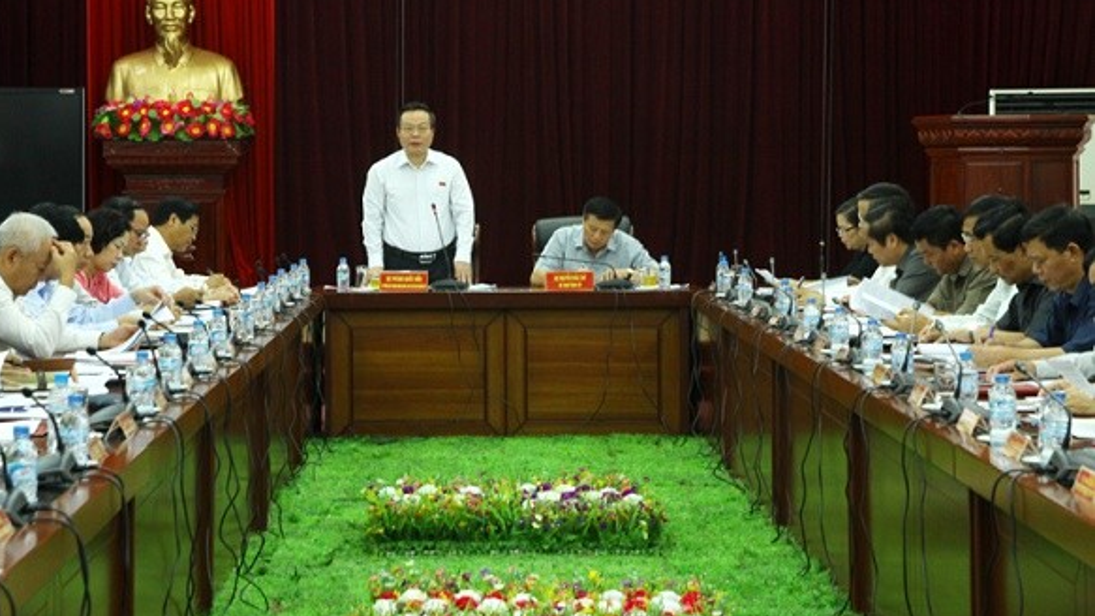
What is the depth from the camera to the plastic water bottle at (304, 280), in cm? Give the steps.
Edges: (303, 258), (306, 297)
Real span across the line of sight ~ 16.1 cm
Span in pixels = sqrt((306 - 303)**2 + (297 - 258)**2) = 39 px
Focal length ~ 1900 px
Depth = focal length * real span / span in pixels = 1900 * 16.1 / 39 = 784.4 cm
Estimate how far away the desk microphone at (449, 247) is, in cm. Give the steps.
Edges: (436, 204), (429, 283)
Real span across the line of sight ~ 32.4 cm
Span in pixels = sqrt((436 - 429)**2 + (283 - 204)**2) = 79 px
Depth = focal length * real span / span in pixels = 1900 * 32.4 / 79 = 779.2 cm
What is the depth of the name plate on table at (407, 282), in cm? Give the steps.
Edges: (379, 280), (428, 280)
Real span across the line of sight ~ 20.5 cm
Span in pixels = 428 - 379 = 49 px
Depth = focal length * real span / span in pixels = 1900 * 20.5 / 49 = 794.9 cm
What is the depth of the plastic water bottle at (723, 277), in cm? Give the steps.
Edges: (724, 253), (720, 298)
Real span across the line of sight ~ 18.1 cm
Span in pixels = sqrt((724 - 720)**2 + (298 - 253)**2) = 45 px
Depth = focal length * real span / span in pixels = 1900 * 18.1 / 45 = 764.2 cm
